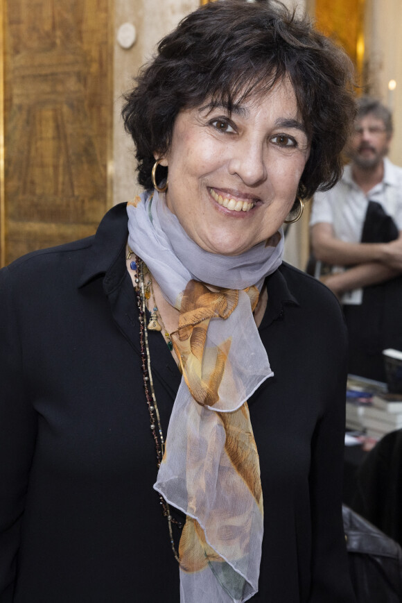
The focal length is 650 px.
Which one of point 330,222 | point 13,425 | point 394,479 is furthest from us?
point 330,222

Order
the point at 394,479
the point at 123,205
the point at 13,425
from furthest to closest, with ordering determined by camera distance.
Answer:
the point at 394,479
the point at 123,205
the point at 13,425

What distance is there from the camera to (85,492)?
4.14 ft

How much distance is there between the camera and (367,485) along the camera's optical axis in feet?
7.92

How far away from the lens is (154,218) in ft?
4.78

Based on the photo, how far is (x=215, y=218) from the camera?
134 cm

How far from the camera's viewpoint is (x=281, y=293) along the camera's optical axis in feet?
5.00

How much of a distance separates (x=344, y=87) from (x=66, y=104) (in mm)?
3062

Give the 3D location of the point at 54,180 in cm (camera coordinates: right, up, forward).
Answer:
(-98, 81, 432)

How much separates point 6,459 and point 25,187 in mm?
3467

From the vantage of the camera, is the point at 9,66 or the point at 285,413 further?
the point at 9,66

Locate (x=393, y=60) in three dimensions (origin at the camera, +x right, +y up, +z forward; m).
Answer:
(1.64, 2.05, 5.54)

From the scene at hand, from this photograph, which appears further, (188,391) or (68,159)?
(68,159)

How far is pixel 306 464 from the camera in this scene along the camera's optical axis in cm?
140

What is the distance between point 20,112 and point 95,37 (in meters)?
0.79

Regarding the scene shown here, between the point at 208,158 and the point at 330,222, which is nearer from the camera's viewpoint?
the point at 208,158

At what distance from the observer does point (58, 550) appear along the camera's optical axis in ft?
4.27

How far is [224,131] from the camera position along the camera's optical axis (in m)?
1.30

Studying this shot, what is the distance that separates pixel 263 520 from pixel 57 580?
441mm

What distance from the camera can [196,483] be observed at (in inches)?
51.5

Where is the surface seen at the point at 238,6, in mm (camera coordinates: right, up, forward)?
(77, 614, 1354)

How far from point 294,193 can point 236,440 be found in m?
0.53

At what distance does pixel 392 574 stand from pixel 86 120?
3.23 metres
